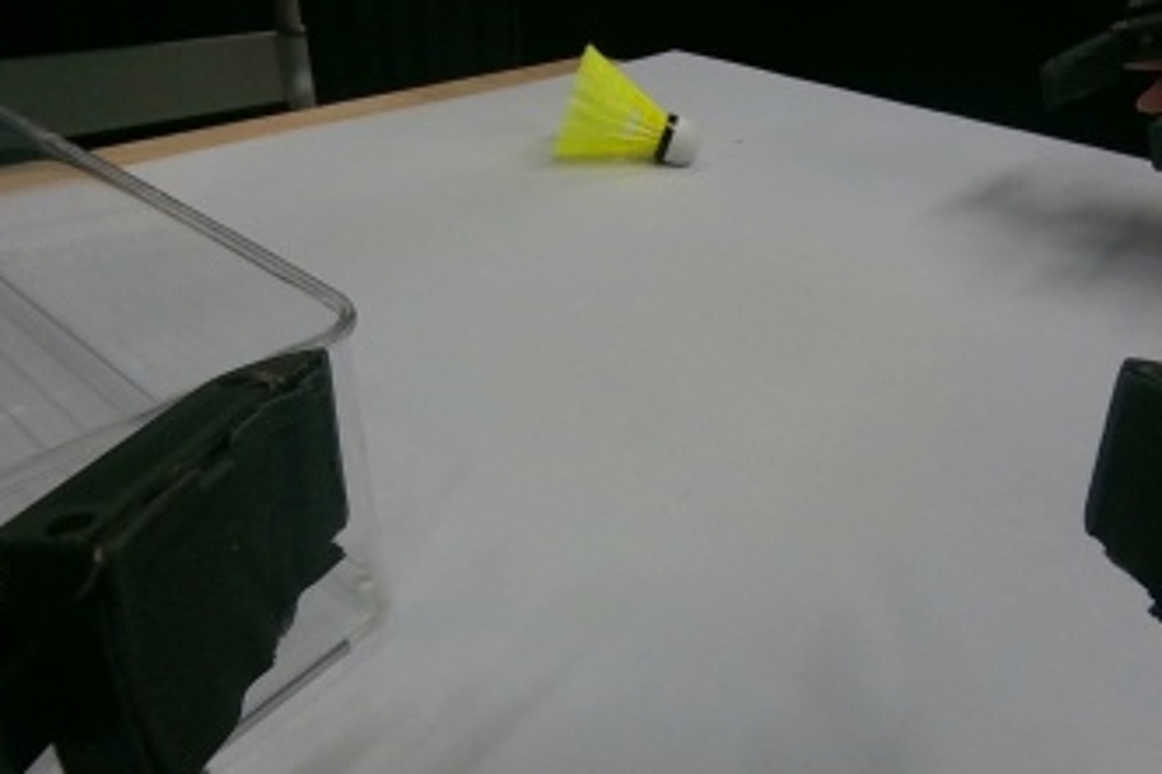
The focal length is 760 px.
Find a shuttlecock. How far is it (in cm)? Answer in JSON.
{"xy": [628, 113], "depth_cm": 43.0}
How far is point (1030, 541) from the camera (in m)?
0.211
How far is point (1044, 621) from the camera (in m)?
0.189
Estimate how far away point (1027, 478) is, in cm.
23.4
